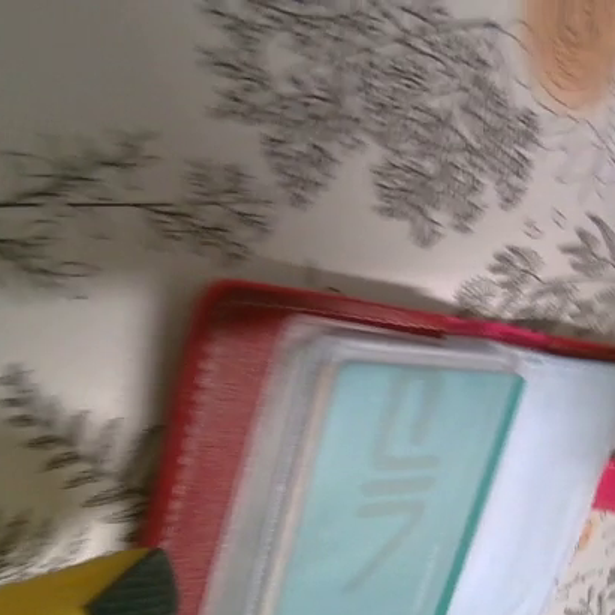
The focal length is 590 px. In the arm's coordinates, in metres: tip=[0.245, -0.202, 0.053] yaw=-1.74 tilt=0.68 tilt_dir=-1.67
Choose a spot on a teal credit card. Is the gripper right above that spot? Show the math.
Teal credit card: at (388, 522)
Going straight down, the gripper lands at: (300, 482)
Gap right in the picture ≈ 0.021 m
Gap up in the picture ≈ -0.021 m
Picture right, in the arm's axes = (cos(yaw), sin(yaw)) = (cos(-1.74), sin(-1.74)) = (-0.168, -0.986)
Picture up, in the arm's axes = (-sin(yaw), cos(yaw)) = (0.986, -0.168)
Move = gap right * picture right + gap up * picture up = 0.021 * (-0.168, -0.986) + (-0.021) * (0.986, -0.168) = (-0.024, -0.017) m
Goal = tip + move = (0.245, -0.202) + (-0.024, -0.017) = (0.221, -0.219) m
Distance to move = sqrt((-0.024)^2 + (-0.017)^2) = 0.029 m
Lined up (within 0.02 m)? 0.029 >= 0.02, so no
